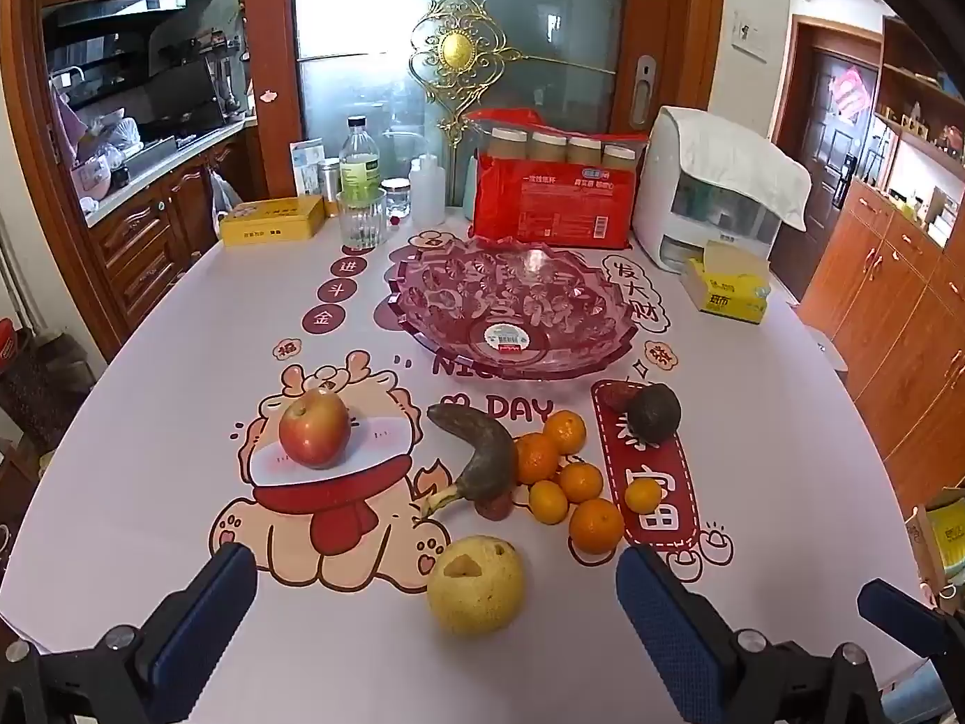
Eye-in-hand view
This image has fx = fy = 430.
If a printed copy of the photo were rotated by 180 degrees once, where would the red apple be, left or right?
Right
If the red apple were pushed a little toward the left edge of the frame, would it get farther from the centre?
Yes
